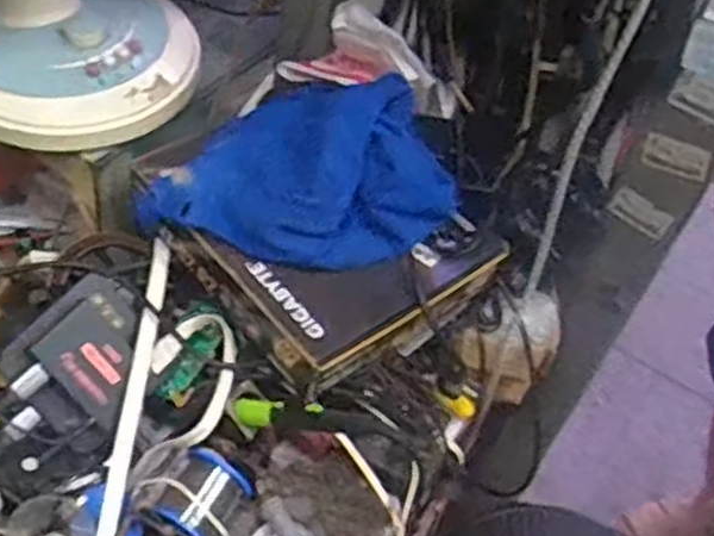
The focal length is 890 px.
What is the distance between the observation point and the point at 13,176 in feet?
3.65

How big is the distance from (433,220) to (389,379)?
0.16 metres

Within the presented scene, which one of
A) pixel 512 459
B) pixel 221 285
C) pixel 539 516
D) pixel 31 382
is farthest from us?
pixel 512 459

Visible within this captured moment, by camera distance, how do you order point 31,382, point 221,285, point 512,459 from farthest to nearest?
point 512,459 > point 221,285 > point 31,382

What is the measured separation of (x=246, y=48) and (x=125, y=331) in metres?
0.42

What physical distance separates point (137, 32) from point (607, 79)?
0.47 meters

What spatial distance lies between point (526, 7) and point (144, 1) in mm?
448

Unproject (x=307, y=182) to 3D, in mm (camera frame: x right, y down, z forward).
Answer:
(-45, -74, 765)

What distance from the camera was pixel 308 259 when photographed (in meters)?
0.75

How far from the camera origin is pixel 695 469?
2206mm

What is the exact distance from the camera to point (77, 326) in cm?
71.7

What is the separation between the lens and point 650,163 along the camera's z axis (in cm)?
81.7

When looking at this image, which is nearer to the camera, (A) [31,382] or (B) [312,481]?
(A) [31,382]

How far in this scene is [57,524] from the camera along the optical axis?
0.69 meters

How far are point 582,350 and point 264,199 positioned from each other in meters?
0.41

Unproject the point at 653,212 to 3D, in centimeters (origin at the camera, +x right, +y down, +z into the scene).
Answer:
(26.6, -5.1, 85.0)

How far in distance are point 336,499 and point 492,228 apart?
285mm

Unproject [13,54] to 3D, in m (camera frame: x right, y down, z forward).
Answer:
(-0.353, -0.219, 0.874)

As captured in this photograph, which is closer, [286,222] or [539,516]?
[286,222]

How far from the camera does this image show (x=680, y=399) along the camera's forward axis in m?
2.35

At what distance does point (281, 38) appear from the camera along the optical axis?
1.00m

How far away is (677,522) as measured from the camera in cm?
188.8

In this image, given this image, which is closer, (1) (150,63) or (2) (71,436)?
(2) (71,436)
